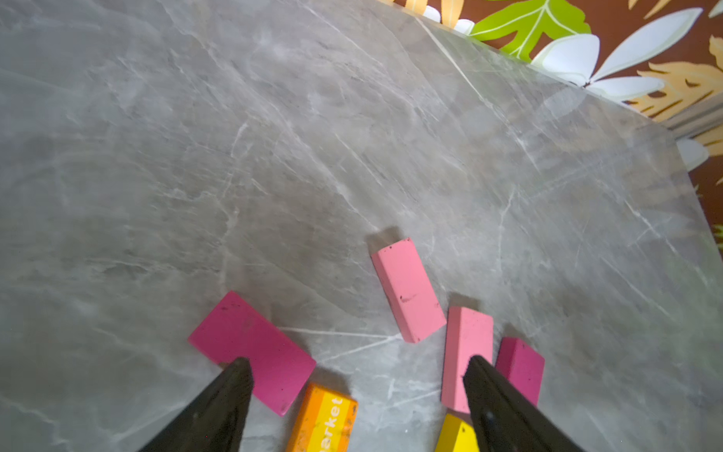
Prompt: How far does the magenta block at (252, 350) lie from the point of view of this shot?
1. 480 millimetres
2. 135 millimetres
3. 255 millimetres
4. 903 millimetres
Response: 2

Prompt: depth from camera for point (390, 34)
1. 439 millimetres
2. 262 millimetres
3. 737 millimetres
Response: 2

Prompt: Calculate the distance from the magenta block at (252, 350) to point (588, 416).
1. 130 millimetres
2. 272 millimetres
Response: 2

Prompt: Along the viewing direction, how far away is point (554, 99)?
1. 342 millimetres
2. 3066 millimetres
3. 711 millimetres
4. 1476 millimetres
Response: 1

